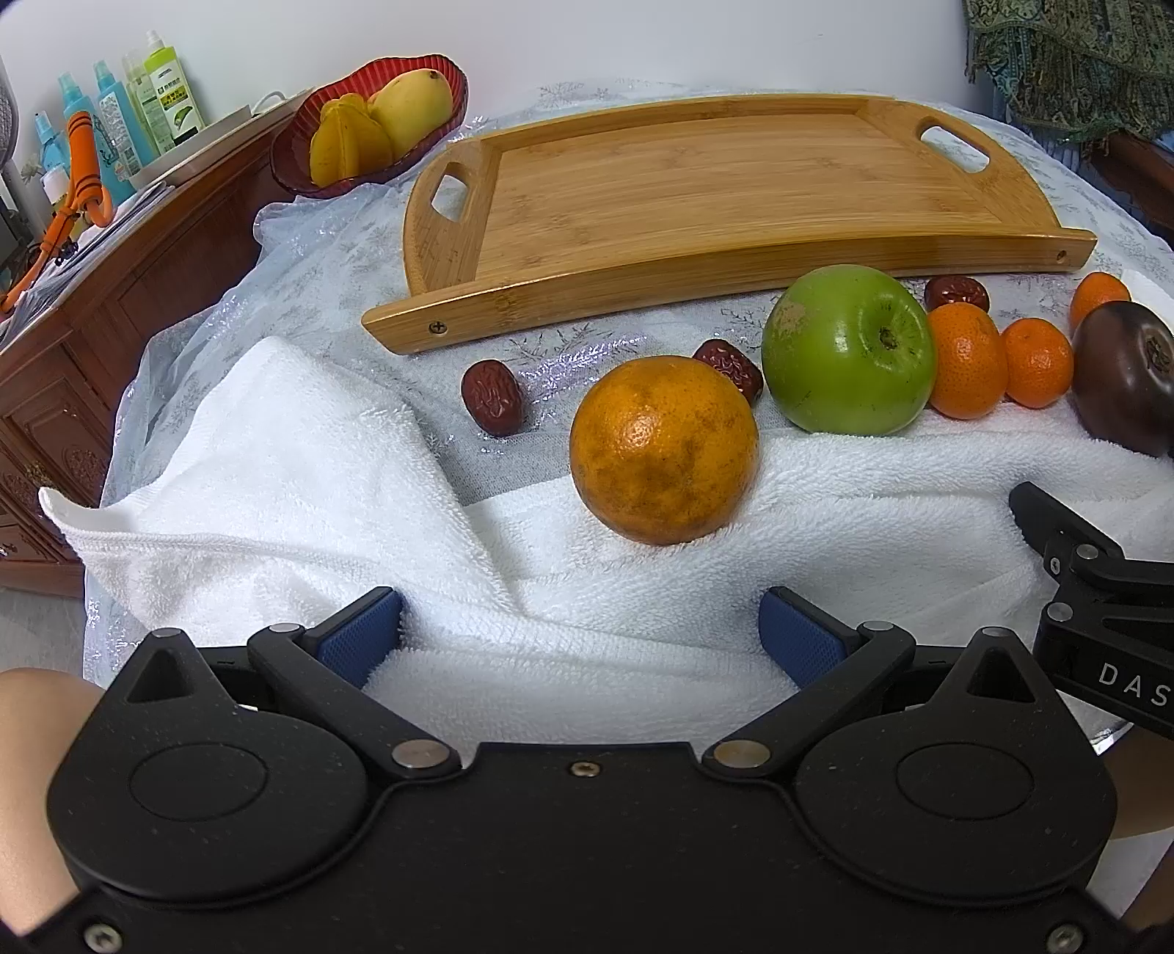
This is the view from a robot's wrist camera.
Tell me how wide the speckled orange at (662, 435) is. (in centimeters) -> 5.0 centimeters.
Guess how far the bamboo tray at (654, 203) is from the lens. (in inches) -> 10.7 inches.
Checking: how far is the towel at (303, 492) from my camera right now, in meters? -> 0.169 meters.
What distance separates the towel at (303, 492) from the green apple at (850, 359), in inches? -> 7.0 inches.
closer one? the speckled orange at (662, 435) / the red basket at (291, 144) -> The speckled orange.
